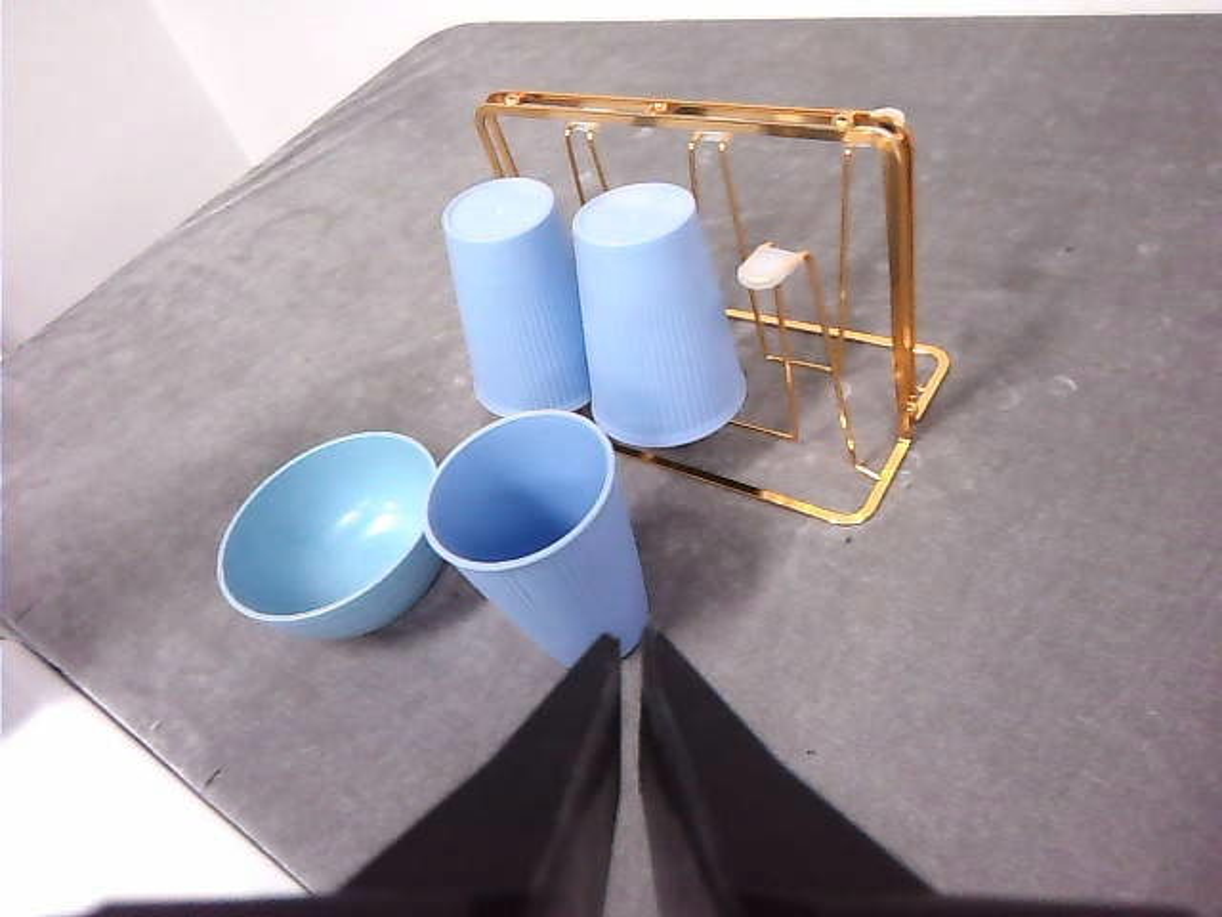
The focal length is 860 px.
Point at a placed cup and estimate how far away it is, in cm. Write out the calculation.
Location: (537, 526)
Opposite edges: (502, 419), (560, 663)
Size in the image = √((560 − 502)² + (663 − 419)²) = 251 px
True size ≈ 11.5 cm
Depth = focal length × true size / size in the image = 860 × 11.5 / 251 = 39.4 cm
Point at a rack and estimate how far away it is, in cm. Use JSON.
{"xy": [898, 308], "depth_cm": 38.0}
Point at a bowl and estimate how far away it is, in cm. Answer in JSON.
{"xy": [329, 537], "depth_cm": 49.1}
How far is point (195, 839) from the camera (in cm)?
40.6
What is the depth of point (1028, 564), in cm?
38.2
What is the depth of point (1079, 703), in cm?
33.7
